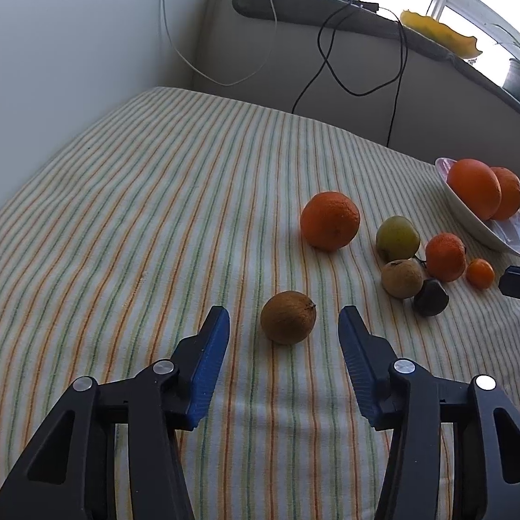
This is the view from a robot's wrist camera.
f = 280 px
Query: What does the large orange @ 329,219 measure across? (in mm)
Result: Roughly 38 millimeters.
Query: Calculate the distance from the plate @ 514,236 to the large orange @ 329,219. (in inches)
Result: Roughly 11.6 inches.
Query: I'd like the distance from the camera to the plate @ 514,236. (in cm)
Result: Roughly 28.2 centimeters.
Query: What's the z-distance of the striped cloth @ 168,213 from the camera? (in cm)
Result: Roughly 17.3 centimeters.
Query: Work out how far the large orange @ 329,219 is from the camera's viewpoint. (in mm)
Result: Roughly 176 millimeters.
